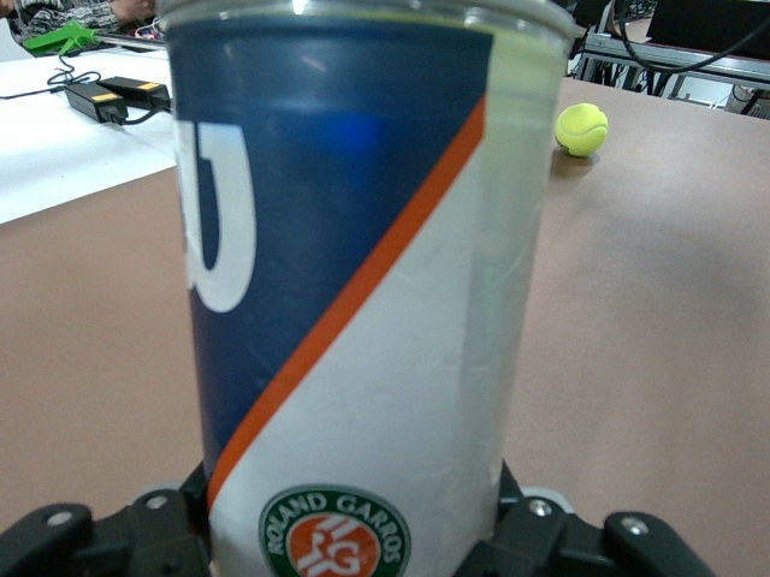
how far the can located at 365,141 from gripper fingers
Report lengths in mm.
129 millimeters, roughly.
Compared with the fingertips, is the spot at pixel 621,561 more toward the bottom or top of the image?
The spot at pixel 621,561 is nearer the bottom of the image than the fingertips.
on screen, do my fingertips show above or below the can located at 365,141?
The fingertips appear below the can located at 365,141 in the image.
